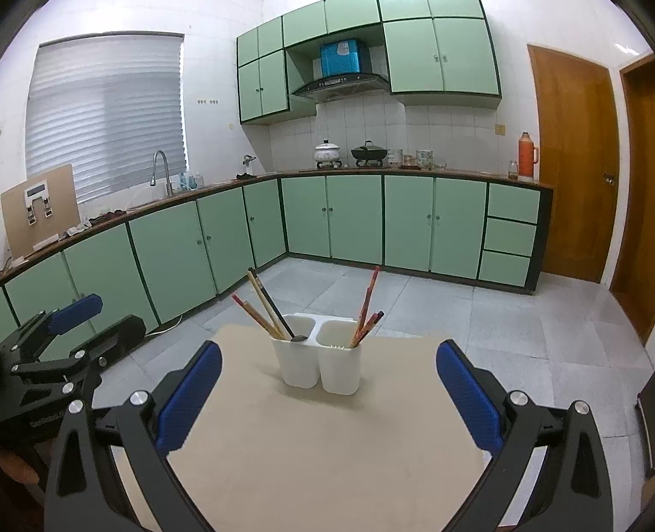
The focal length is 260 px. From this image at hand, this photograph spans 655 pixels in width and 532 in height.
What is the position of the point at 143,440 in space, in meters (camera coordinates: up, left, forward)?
(-0.053, 0.056, 0.051)

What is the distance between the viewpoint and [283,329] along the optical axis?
445mm

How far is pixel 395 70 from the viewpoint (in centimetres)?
143.3

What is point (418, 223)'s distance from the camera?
1.74 meters

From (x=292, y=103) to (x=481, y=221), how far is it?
5.921 feet

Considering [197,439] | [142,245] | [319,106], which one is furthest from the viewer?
[319,106]

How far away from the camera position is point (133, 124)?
1.38 meters

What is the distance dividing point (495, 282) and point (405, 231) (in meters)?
0.77

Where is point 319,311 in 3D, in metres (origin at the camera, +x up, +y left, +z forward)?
(-0.276, 0.047, 1.593)

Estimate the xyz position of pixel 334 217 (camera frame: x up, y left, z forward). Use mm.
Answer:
(384, -58, 2075)

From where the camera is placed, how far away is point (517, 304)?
1.41 metres

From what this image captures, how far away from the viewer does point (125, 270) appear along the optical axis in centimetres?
117.1

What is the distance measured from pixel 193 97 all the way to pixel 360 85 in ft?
4.75

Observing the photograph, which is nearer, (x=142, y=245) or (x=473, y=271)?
(x=142, y=245)

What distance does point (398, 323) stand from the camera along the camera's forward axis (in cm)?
141.5

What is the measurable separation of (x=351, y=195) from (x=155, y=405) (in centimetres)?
195.7

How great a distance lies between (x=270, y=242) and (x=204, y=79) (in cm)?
172.4

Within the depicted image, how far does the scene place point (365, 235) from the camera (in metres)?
2.00

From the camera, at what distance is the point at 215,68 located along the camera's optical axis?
5.980ft

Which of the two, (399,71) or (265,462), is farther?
(399,71)

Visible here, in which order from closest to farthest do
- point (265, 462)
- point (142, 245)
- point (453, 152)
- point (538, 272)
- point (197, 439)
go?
point (265, 462) → point (197, 439) → point (142, 245) → point (538, 272) → point (453, 152)

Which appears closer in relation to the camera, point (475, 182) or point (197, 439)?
point (197, 439)

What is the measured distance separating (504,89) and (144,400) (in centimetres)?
247.2
